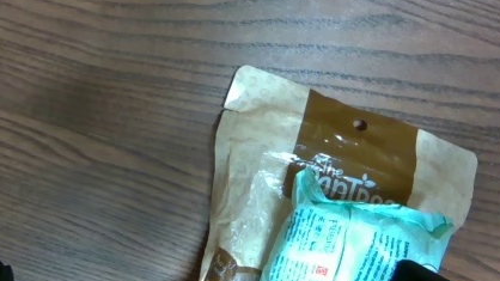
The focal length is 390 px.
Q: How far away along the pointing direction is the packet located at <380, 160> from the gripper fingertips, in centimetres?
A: The packet located at <380, 160> lies ahead of the gripper tips, along the gripper axis, by 11.7 cm.
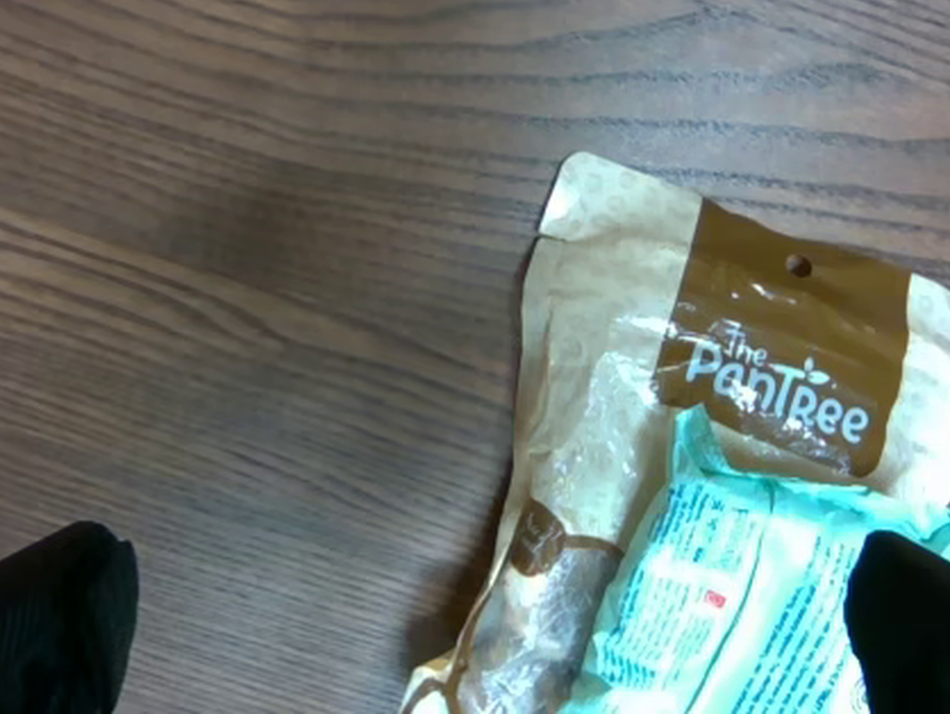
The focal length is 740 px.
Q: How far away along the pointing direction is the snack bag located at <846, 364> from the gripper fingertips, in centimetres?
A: The snack bag located at <846, 364> lies ahead of the gripper tips, along the gripper axis, by 11.1 cm.
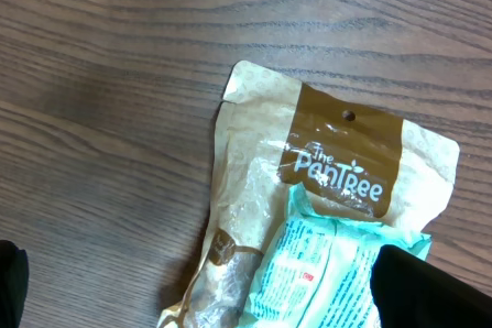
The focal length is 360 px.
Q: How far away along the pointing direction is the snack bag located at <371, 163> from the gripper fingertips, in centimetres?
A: The snack bag located at <371, 163> lies ahead of the gripper tips, along the gripper axis, by 11.1 cm.
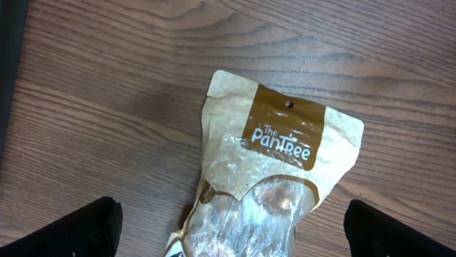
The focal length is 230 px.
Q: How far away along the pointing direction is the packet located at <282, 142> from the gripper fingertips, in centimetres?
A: The packet located at <282, 142> lies ahead of the gripper tips, along the gripper axis, by 10.9 cm.
